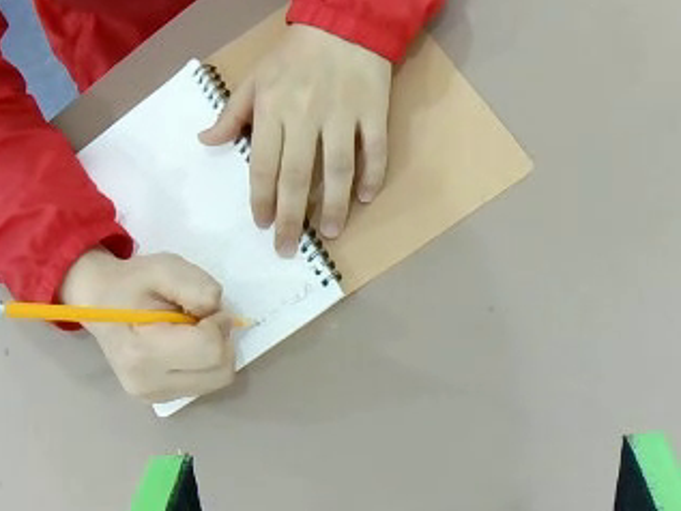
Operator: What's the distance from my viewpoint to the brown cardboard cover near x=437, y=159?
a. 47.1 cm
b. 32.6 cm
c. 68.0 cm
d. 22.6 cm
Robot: a
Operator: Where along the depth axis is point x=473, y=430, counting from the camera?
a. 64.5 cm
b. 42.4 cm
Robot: b
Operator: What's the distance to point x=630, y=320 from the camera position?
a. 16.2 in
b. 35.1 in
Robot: a
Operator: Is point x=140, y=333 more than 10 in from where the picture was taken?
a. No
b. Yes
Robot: b
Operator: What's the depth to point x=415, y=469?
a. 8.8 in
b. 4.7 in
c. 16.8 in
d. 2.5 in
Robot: c
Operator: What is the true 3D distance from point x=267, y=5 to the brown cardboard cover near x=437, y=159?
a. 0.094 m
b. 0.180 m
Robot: b
